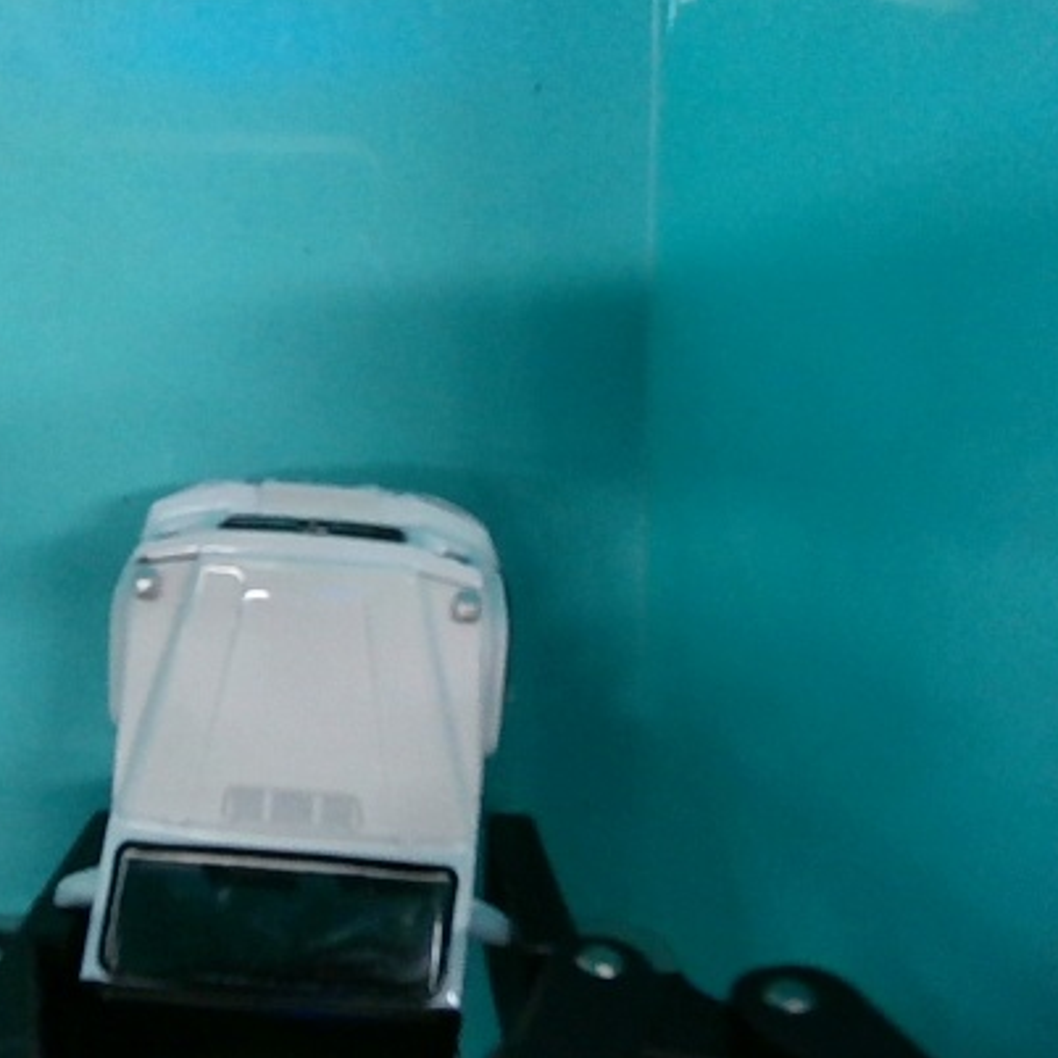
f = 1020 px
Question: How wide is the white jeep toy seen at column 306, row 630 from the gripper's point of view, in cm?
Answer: 4.5 centimeters

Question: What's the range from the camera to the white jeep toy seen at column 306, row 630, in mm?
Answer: 123 millimeters

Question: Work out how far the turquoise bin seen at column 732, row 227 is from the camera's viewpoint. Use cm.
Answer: 13.7 centimeters

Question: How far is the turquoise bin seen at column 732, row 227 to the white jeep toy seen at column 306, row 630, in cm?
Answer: 7.8 centimeters

